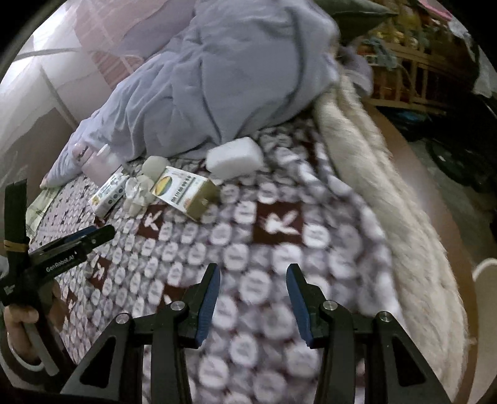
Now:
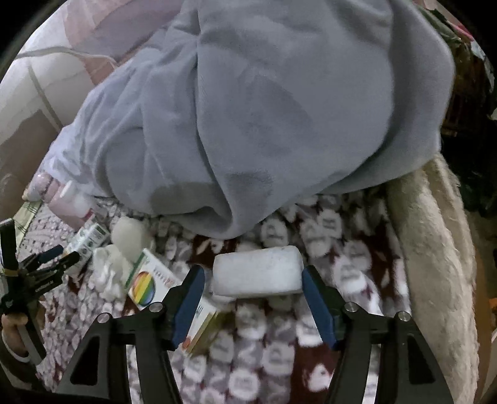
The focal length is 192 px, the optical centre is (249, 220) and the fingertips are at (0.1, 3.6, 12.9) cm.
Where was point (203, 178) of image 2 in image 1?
[206, 119]
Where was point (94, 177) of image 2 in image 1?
[131, 133]
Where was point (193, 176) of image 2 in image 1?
[200, 118]
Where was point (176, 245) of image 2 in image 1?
[188, 167]
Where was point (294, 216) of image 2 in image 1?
[257, 135]
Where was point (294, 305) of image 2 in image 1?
[256, 177]
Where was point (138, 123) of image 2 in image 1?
[167, 94]
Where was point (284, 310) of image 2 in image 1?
[250, 184]
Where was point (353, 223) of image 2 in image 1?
[295, 137]
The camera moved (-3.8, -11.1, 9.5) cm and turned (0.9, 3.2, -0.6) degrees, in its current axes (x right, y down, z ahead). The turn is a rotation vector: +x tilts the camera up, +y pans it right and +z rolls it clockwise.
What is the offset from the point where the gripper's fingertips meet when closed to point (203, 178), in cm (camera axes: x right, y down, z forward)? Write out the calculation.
Match in image 1: (206, 119)
Lens distortion: too large to triangulate
Depth: about 15.1 cm
Right of the camera: about -3.8 cm
Down from the camera: about -3.4 cm
Offset = (right, down, depth) - fingertips = (-3.8, -3.4, 15.1) - (0.1, 3.6, 12.9) = (-3.9, -7.0, 2.2) cm
Between the fingers? no
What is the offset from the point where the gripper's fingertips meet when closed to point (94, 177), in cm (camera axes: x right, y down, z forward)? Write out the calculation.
Match in image 1: (131, 133)
Lens distortion: too large to triangulate
Depth: about 18.3 cm
Right of the camera: about -20.1 cm
Down from the camera: about -5.6 cm
Offset = (right, down, depth) - fingertips = (-20.1, -5.6, 18.3) - (0.1, 3.6, 12.9) = (-20.2, -9.2, 5.4) cm
Between the fingers? no
